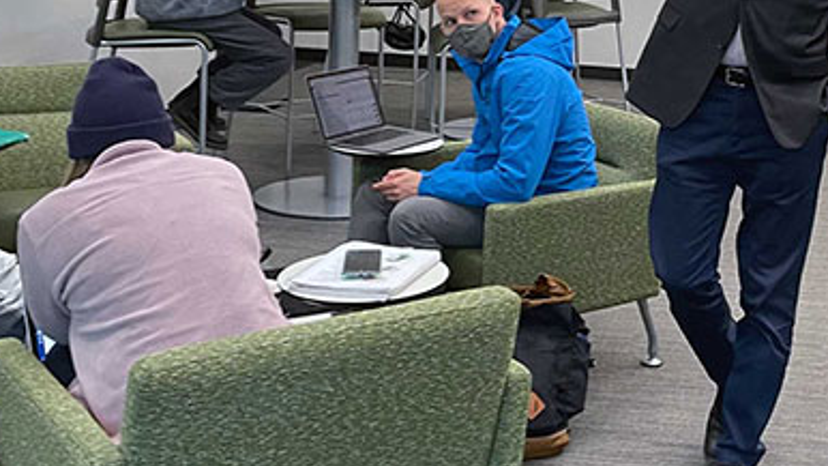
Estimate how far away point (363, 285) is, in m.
3.31
